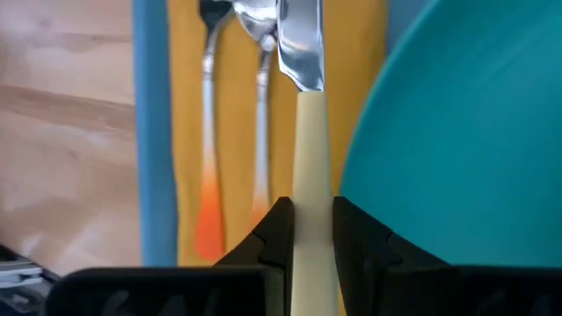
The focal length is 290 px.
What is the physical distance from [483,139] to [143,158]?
175mm

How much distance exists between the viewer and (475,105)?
0.359ft

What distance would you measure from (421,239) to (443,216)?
0.044 feet

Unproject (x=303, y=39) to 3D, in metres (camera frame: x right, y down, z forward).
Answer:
(0.007, -0.043, 0.102)

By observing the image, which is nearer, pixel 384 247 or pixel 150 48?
pixel 384 247

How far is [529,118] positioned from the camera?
4.11 inches

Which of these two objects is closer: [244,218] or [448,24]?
[448,24]

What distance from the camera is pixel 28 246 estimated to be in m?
0.30

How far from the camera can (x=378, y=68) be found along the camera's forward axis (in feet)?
0.41

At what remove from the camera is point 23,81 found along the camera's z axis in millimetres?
251

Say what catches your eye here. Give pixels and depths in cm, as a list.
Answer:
- fork (205, 132): 16.1 cm
- knife (303, 114): 10.1 cm

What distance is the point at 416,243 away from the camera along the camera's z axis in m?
0.12

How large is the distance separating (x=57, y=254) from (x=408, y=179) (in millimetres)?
331

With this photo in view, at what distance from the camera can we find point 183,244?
184 millimetres

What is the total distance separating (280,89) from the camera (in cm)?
14.2

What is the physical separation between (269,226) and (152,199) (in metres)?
0.13

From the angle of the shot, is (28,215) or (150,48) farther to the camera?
(28,215)

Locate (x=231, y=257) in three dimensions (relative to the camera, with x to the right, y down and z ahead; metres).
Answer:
(-0.011, 0.022, 0.062)
